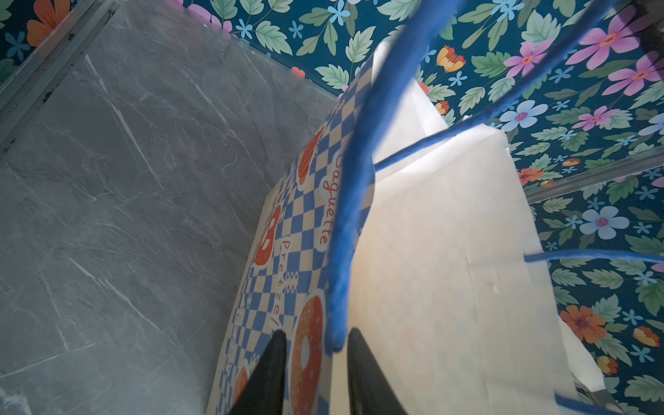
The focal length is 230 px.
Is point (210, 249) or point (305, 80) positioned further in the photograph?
point (305, 80)

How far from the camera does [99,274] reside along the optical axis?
259mm

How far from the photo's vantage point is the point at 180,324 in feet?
0.912

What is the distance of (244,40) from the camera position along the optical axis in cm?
45.9

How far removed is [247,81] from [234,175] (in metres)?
0.186

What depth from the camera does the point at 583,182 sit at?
657 mm

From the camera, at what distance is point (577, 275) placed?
692 mm

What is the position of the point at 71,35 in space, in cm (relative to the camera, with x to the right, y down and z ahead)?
(-36.6, -24.1, 34.0)

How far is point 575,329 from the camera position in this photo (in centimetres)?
66.0

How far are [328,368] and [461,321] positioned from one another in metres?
0.158

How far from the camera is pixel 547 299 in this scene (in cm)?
14.6

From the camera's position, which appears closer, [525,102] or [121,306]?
[121,306]

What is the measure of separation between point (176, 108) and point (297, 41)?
10.40 inches

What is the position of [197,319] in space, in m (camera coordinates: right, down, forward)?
(-0.151, 0.127, 0.288)

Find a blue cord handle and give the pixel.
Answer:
[345,222]

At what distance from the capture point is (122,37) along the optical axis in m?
0.348

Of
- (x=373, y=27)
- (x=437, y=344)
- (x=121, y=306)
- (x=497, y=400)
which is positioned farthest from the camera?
(x=373, y=27)

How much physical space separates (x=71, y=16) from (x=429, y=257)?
60.9cm
